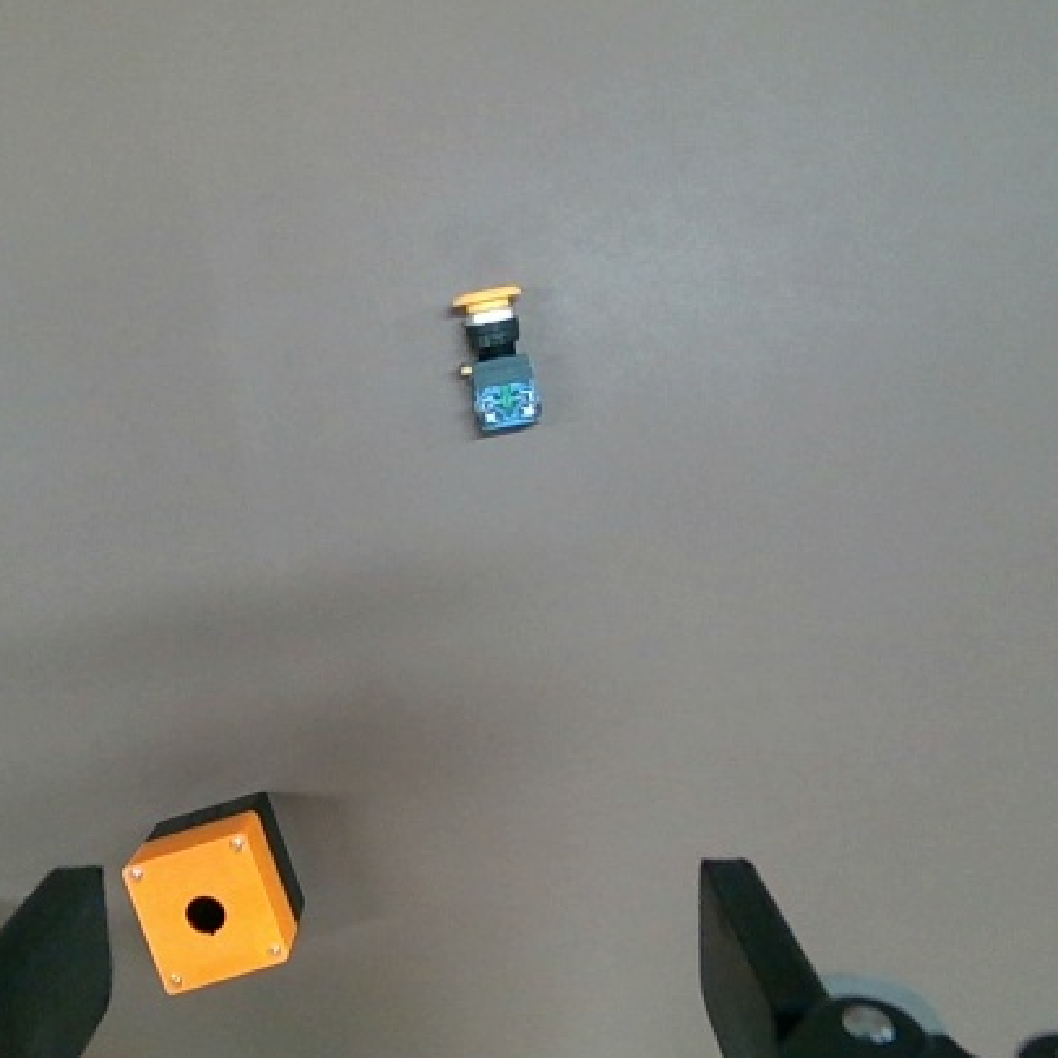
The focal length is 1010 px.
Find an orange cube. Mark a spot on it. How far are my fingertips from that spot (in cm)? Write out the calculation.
Where the fingertips would meet: at (403, 882), depth ≈ 16.4 cm
Orange cube: at (214, 892), depth ≈ 54.6 cm
Forward = object depth − fingertip depth = 54.6 − 16.4 = 38.2 cm
Right of the fingertips ≈ -12.8 cm
Down from the fingertips ≈ 14.6 cm
Total distance = √(forward² + right² + down²) = √(38.2² + (-12.8)² + 14.6²) = 42.9 cm
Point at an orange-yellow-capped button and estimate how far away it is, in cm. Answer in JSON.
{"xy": [493, 363], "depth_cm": 55.3}
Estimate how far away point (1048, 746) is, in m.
0.605
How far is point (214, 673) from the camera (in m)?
0.599
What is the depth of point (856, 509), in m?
0.590
